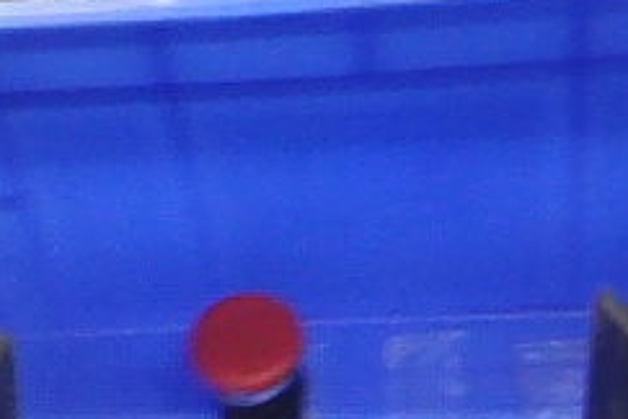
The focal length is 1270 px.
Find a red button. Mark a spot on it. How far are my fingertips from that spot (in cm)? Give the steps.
Where the fingertips would meet: at (306, 415), depth: about 11.7 cm
Red button: at (249, 334), depth: about 41.7 cm
Ahead = object depth - fingertip depth = 41.7 - 11.7 = 30.0 cm
Right of the fingertips: about -1.1 cm
Down from the fingertips: about 5.6 cm
Straight-line distance = sqrt(ahead^2 + right^2 + down^2) = sqrt(30.0^2 + (-1.1)^2 + 5.6^2) = 30.5 cm
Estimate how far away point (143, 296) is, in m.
0.502
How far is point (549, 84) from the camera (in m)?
0.426
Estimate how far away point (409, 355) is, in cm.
49.3
